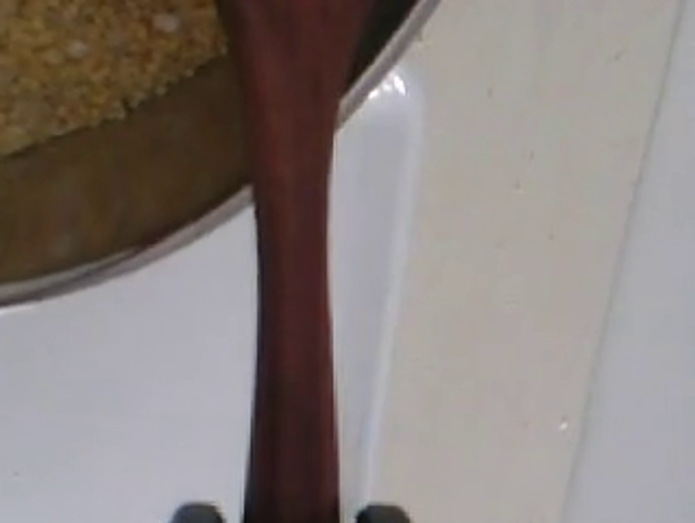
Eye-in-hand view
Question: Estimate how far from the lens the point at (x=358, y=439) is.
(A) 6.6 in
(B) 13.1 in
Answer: (B) 13.1 in

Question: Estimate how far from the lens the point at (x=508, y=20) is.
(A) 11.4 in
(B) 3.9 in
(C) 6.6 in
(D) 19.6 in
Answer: (A) 11.4 in

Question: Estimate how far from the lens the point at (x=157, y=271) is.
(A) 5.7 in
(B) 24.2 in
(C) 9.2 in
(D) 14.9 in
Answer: (C) 9.2 in

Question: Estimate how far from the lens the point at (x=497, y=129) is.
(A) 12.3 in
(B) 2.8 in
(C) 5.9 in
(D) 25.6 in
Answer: (A) 12.3 in

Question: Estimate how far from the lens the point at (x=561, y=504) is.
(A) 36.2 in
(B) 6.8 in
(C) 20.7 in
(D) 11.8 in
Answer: (C) 20.7 in

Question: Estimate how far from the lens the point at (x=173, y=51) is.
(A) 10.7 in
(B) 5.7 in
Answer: (B) 5.7 in

